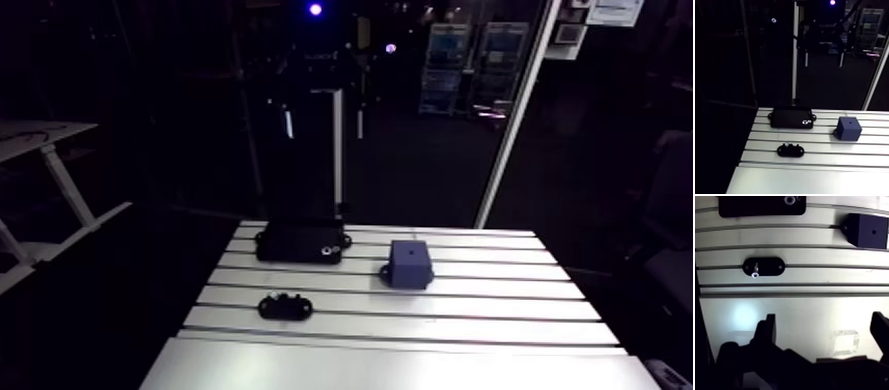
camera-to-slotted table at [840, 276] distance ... 50.5 cm
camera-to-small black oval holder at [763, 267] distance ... 46.6 cm
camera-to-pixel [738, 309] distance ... 51.6 cm
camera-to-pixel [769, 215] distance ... 43.6 cm
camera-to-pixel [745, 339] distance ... 55.7 cm
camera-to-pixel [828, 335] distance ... 56.7 cm
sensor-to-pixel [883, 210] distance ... 43.5 cm
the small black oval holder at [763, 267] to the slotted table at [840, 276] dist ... 19.8 cm
